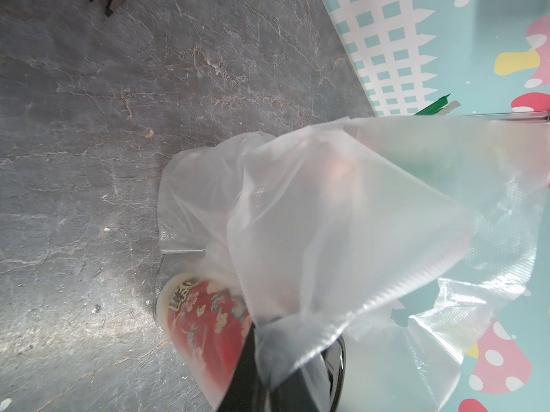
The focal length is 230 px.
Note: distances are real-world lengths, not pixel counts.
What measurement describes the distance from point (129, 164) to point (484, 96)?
812 mm

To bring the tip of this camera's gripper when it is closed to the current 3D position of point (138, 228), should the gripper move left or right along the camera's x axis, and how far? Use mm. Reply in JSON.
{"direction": "left", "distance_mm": 130}

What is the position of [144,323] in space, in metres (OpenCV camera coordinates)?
(-0.138, 0.117, 0.241)

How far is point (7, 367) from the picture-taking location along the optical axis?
0.538 feet

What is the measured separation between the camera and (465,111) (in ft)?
2.212

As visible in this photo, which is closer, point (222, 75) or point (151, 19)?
point (151, 19)

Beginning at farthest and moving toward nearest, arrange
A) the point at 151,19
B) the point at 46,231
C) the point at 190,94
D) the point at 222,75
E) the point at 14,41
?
the point at 222,75 → the point at 190,94 → the point at 151,19 → the point at 46,231 → the point at 14,41

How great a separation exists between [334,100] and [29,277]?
1.719ft

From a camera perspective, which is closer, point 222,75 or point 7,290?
point 7,290

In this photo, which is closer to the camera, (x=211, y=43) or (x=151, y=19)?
(x=151, y=19)

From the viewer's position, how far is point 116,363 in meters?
0.224

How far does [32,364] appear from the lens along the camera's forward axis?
17.5cm

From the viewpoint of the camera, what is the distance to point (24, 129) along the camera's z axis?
0.495ft

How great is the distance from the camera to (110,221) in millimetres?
201

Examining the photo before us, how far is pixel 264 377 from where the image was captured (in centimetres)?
6.6

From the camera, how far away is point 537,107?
1.942ft

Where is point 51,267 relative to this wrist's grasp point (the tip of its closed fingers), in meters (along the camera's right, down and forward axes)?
(-0.172, -0.003, 0.078)

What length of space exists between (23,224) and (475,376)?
905 millimetres

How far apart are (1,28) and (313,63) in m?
0.394

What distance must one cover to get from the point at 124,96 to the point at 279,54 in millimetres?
236

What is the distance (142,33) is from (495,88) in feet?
2.490

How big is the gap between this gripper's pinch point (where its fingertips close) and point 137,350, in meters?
0.220

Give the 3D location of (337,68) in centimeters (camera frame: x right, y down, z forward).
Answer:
(13.1, -27.2, 48.5)

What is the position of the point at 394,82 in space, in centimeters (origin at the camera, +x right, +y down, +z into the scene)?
(32.2, -31.4, 62.8)

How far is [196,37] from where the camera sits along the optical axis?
0.236m

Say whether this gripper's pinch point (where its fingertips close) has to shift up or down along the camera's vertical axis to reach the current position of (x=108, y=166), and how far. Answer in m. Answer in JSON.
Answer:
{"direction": "up", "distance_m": 0.080}

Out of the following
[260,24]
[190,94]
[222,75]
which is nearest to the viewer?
[190,94]
